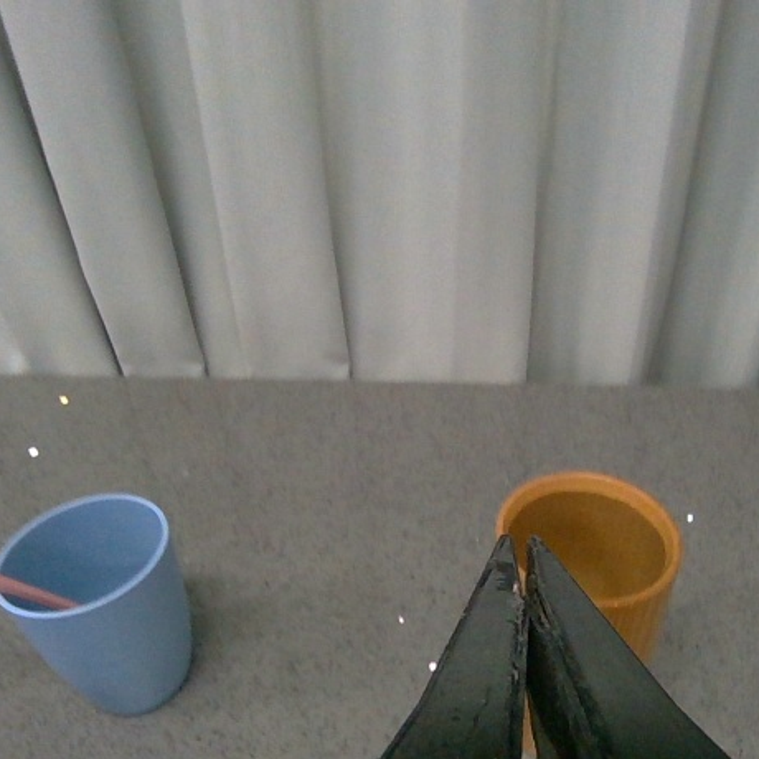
Work out how far left or right the blue cup is from the claw. In centimeters, please.
left by 18.9
What is the fingertip distance to the salmon-pink chopstick? In centimeters, please. Just the number.
27.6
In the image seen by the wrist camera, must the arm shift upward or downward to aim at the blue cup?
down
if the hand moves 9.4cm straight ahead, does it still fall short of the blue cup
yes
